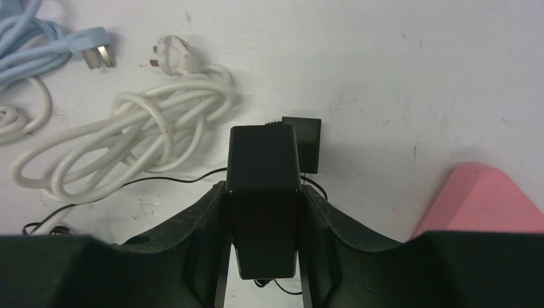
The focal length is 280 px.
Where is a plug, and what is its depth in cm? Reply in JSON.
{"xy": [178, 61], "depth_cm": 24.7}
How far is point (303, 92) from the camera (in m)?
0.267
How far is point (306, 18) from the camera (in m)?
0.267
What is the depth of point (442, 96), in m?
0.257
